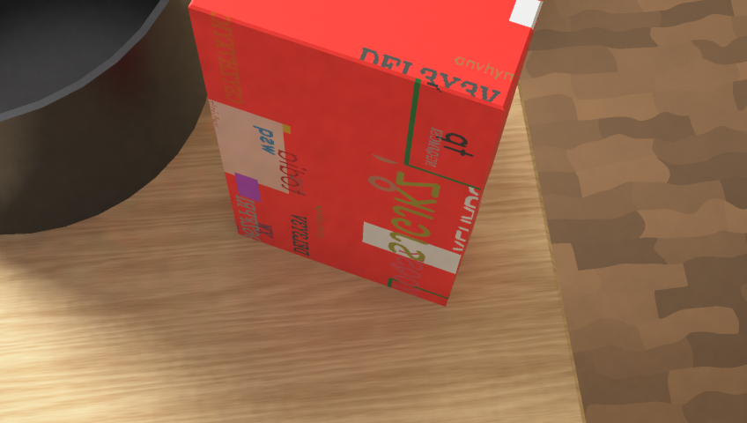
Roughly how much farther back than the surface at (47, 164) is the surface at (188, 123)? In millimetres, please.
62 mm
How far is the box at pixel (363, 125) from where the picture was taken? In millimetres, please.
312 mm
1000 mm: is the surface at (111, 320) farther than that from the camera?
no
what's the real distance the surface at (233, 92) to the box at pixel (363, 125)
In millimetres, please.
43 mm
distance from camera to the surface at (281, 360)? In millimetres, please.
414 mm
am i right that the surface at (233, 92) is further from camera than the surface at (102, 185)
no
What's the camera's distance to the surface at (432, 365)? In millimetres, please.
416 mm
